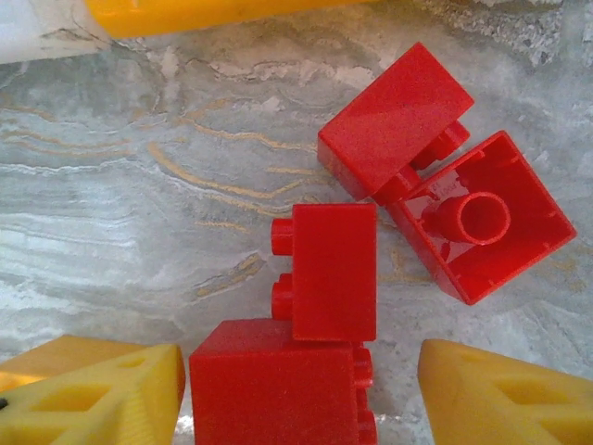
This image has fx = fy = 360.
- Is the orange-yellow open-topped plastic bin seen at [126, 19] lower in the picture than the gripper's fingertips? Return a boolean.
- False.
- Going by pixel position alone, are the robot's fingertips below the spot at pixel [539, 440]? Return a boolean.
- False.
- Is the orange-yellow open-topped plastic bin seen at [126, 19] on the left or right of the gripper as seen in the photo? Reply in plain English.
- With the gripper as reference, the orange-yellow open-topped plastic bin seen at [126, 19] sits to the left.
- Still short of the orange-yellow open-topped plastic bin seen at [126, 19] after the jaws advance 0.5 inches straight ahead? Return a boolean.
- True
